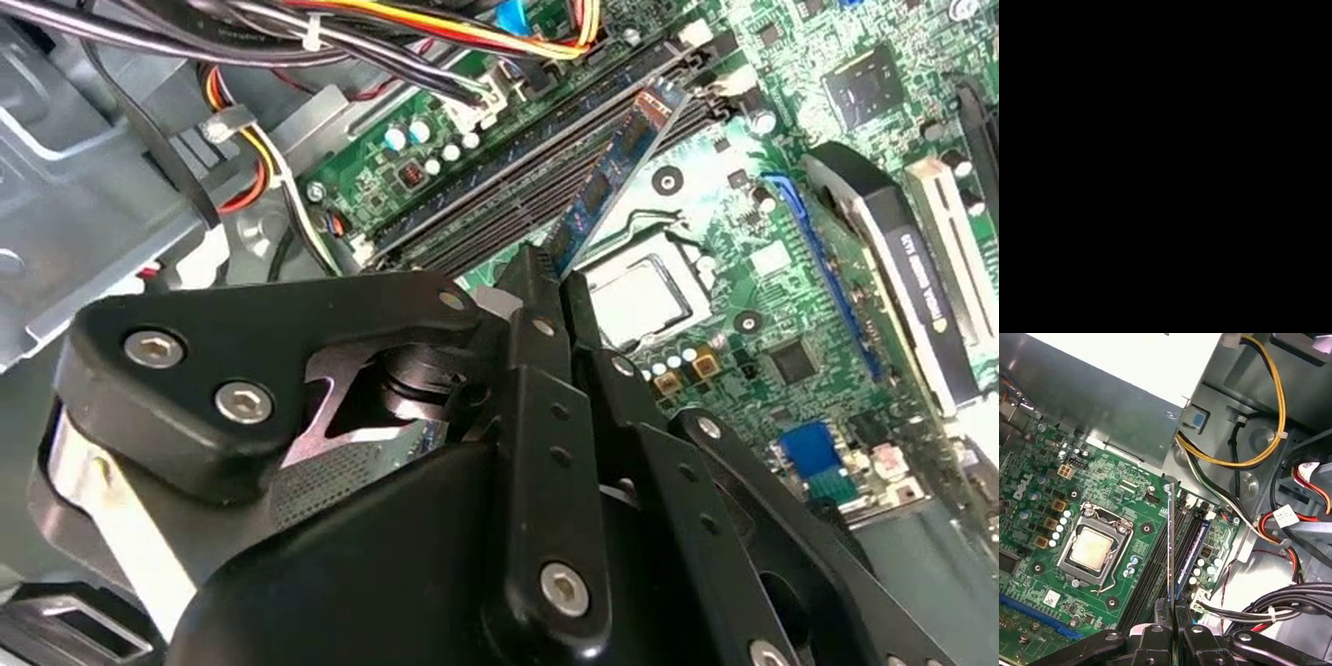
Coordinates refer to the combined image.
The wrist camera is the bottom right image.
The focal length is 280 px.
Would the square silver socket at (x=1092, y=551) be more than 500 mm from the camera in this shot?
No

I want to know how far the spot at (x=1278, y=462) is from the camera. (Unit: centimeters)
28.0

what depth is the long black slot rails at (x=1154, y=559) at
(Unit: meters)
0.250

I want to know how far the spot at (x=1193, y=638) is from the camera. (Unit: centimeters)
10.0

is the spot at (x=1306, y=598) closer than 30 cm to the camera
Yes

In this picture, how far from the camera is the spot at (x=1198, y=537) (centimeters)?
24.2

